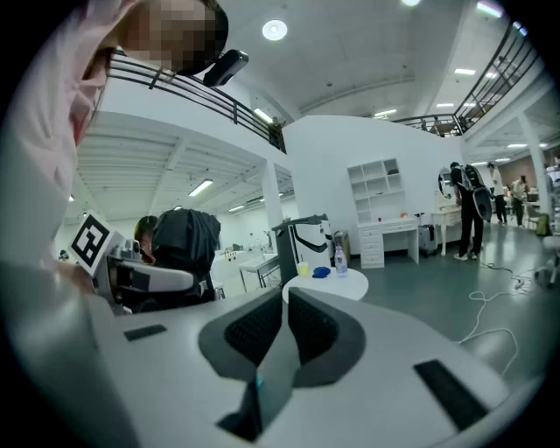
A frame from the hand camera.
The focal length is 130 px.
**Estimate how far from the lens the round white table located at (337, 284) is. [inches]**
26.3 inches, roughly.

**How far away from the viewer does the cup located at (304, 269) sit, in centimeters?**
Close to 86.3 centimeters.

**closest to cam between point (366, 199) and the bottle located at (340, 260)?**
the bottle located at (340, 260)

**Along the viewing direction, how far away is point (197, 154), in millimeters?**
Somewhere near 2039 millimeters.

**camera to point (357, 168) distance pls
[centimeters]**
226.9 centimeters, roughly.

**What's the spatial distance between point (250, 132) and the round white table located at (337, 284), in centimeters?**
My estimate is 274.7 centimeters.

